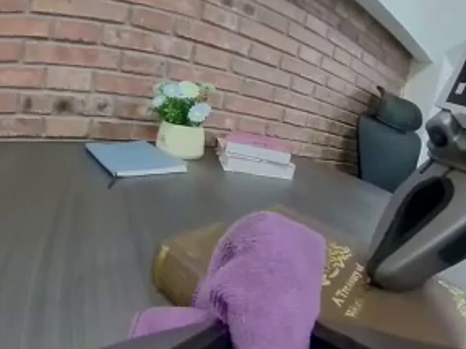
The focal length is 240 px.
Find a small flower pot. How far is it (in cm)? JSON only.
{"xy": [182, 142], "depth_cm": 54.5}
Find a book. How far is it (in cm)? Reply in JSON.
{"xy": [120, 158], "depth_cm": 44.1}
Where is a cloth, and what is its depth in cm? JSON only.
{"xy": [262, 284], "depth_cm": 8.3}
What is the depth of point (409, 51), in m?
1.05
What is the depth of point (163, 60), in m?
0.57
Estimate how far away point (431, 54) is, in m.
1.02
